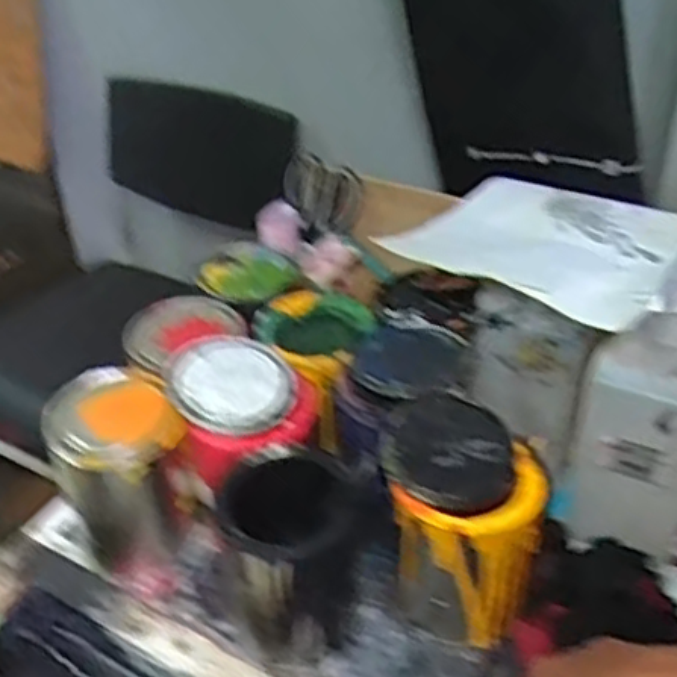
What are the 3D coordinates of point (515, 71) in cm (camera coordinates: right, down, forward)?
(19.2, -29.0, 94.8)

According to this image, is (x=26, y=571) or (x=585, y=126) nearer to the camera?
(x=26, y=571)

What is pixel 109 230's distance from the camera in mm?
1358

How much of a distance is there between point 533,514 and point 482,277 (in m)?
0.20

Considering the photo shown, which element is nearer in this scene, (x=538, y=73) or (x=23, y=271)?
(x=538, y=73)

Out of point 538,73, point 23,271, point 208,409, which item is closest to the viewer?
point 208,409

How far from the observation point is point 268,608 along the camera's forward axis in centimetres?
64.6

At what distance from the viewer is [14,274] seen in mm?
1426

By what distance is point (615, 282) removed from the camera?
2.277 feet

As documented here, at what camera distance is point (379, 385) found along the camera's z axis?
2.334 ft

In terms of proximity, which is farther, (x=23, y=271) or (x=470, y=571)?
(x=23, y=271)

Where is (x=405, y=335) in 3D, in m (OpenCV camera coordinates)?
(0.057, -0.003, 0.751)

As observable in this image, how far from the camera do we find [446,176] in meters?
1.01

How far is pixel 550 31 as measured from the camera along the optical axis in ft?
2.81

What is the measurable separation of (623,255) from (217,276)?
0.38 m

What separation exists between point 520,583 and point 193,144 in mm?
753

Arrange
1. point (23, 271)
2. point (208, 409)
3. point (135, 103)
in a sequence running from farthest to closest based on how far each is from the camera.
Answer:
point (23, 271) > point (135, 103) > point (208, 409)

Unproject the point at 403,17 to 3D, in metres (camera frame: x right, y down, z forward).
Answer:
(0.066, -0.326, 0.881)

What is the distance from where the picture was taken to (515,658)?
691 millimetres

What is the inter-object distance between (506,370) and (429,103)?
0.34 metres

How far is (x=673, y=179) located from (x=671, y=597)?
453mm

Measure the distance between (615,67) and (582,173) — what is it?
0.10m

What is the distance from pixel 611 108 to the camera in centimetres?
88.9
